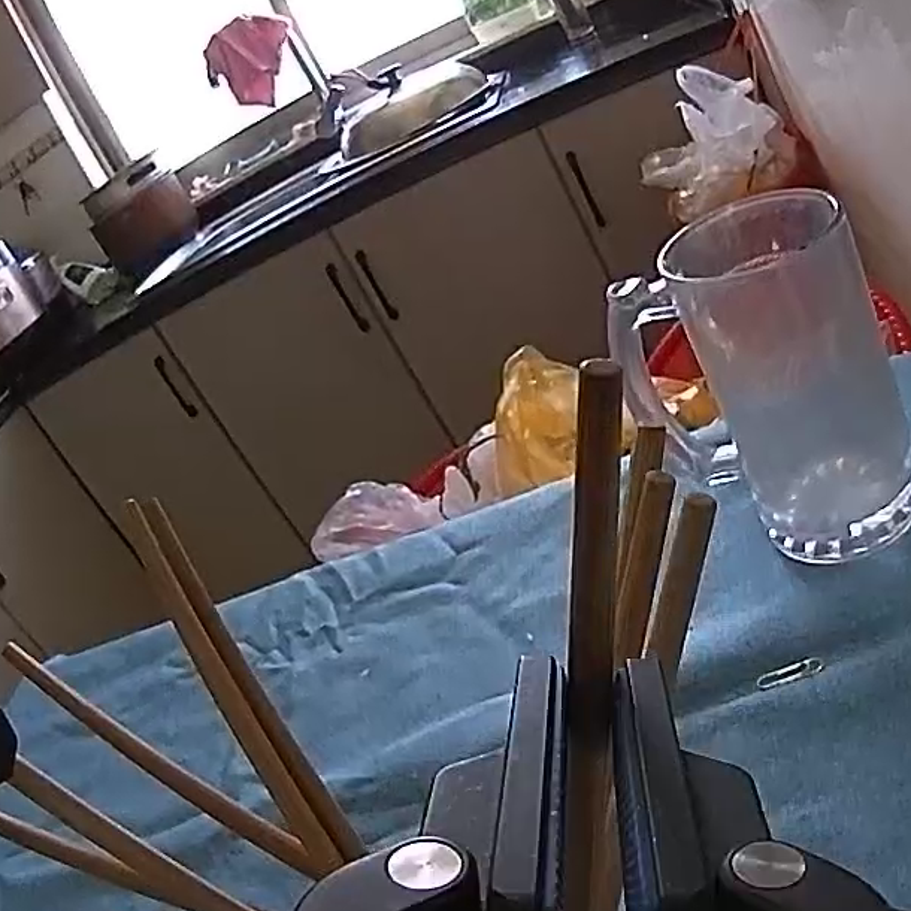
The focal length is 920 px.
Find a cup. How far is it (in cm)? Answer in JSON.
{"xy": [768, 293], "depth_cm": 34.3}
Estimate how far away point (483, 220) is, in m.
1.400
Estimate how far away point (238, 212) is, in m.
1.717
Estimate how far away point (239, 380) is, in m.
1.531
